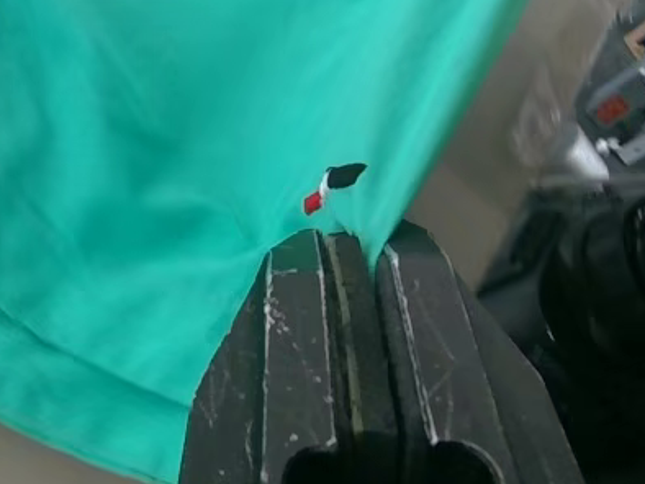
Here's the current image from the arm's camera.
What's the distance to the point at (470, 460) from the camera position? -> That's 5.8 centimetres.
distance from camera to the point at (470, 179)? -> About 22.2 centimetres.
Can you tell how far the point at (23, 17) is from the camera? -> I'd say 15.1 centimetres.
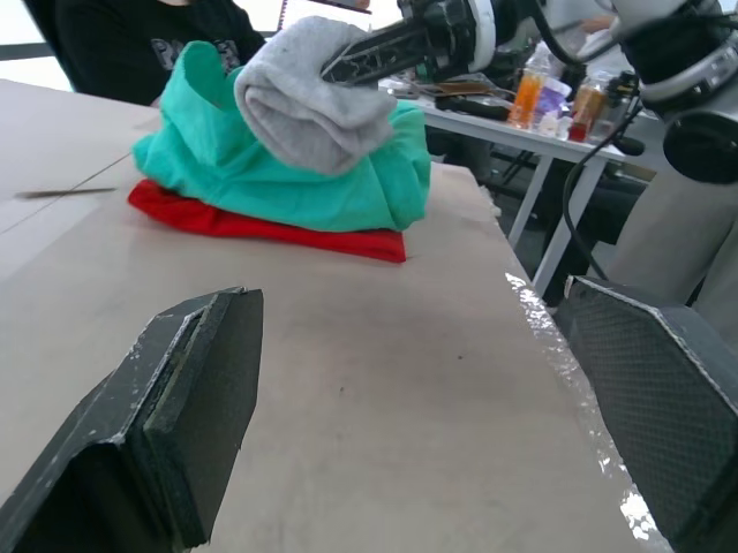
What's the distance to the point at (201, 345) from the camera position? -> That's 6.8 centimetres.
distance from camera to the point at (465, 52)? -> About 29.3 centimetres.
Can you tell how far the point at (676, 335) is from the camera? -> I'd say 6.8 centimetres.
